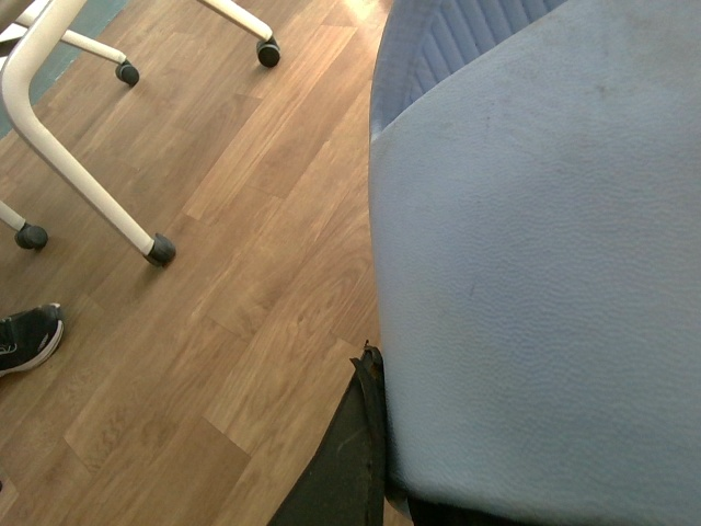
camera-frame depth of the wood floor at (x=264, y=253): 742 millimetres
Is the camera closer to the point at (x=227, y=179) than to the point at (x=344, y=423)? No
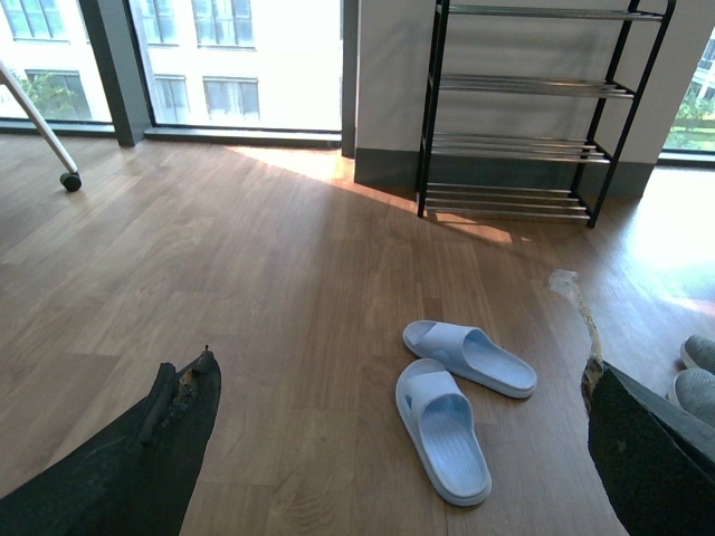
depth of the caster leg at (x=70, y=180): 1416 millimetres
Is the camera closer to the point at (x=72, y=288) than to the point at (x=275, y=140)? Yes
